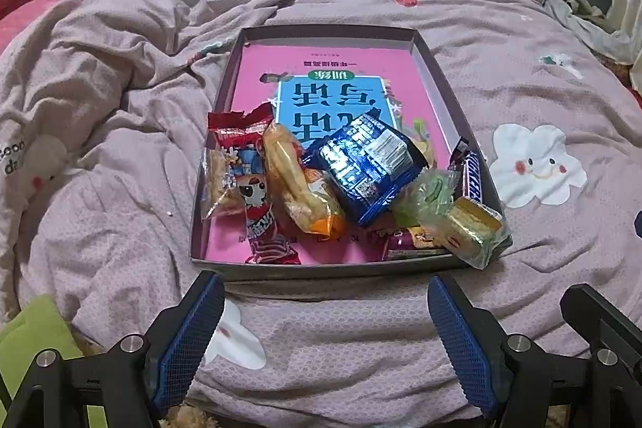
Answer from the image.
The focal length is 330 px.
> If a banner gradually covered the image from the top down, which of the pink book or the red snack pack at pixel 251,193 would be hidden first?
the pink book
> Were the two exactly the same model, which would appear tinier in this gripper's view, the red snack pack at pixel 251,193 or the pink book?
the pink book
